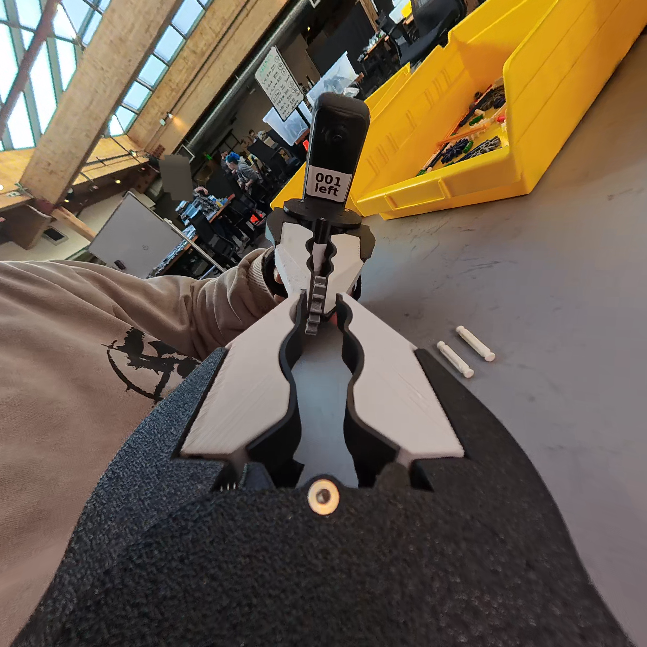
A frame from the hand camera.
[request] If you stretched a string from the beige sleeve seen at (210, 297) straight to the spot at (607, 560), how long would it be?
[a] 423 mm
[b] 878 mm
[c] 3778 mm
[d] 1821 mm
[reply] [a]
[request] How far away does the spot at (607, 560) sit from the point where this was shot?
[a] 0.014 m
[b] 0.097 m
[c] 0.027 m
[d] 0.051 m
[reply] [b]
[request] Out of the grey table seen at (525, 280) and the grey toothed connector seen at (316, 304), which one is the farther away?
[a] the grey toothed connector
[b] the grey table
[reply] [b]
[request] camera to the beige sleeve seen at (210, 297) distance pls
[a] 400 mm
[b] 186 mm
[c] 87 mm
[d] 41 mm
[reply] [a]
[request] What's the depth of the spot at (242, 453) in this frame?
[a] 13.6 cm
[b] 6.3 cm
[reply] [b]
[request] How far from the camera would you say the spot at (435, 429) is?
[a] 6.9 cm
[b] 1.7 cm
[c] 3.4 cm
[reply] [a]
